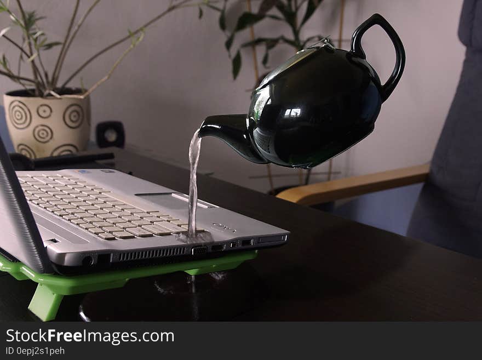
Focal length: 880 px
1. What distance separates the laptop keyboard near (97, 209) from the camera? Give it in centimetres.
Close to 106.9 centimetres.
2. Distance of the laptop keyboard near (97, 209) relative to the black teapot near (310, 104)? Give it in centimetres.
Close to 35.0 centimetres.
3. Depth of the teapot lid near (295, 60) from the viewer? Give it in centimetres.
Maybe 86.8 centimetres.
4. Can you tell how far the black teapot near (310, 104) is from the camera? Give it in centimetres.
83.8 centimetres or so.
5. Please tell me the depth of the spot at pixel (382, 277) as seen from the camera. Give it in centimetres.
The camera is 106.4 centimetres from the spot at pixel (382, 277).
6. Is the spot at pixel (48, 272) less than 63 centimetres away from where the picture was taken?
no
